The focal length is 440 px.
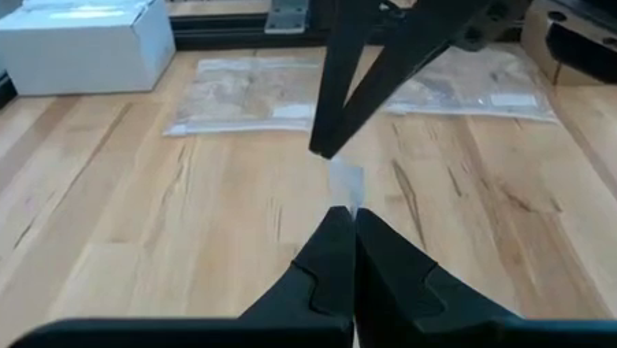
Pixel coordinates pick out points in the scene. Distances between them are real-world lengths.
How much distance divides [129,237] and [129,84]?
0.726 feet

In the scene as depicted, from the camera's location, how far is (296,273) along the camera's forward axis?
0.07 meters

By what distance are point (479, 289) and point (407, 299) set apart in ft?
0.80

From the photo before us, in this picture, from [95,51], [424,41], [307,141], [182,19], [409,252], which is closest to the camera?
[409,252]

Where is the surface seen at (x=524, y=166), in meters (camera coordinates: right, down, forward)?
(0.181, -0.007, 0.369)

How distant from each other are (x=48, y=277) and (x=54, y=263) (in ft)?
0.04

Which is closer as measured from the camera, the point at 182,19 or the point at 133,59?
the point at 133,59

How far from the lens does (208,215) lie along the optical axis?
1.130 feet

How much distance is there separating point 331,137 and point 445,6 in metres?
0.05

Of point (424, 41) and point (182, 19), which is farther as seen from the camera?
point (182, 19)

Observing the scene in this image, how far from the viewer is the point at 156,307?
0.29 m

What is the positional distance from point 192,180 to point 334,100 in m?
0.26

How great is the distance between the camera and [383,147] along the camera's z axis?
397mm

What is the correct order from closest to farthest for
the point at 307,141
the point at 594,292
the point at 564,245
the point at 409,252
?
the point at 409,252, the point at 594,292, the point at 564,245, the point at 307,141

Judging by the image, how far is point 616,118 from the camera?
1.352 ft

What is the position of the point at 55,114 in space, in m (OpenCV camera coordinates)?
(-0.269, -0.063, 0.467)

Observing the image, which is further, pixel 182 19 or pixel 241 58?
pixel 182 19

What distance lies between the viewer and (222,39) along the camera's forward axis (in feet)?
1.83

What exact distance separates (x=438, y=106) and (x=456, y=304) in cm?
40.5

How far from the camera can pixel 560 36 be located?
0.561 feet

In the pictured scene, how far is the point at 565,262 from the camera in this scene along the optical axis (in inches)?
11.62

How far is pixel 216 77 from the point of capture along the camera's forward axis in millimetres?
507

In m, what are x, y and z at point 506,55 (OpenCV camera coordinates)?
(0.235, -0.140, 0.515)
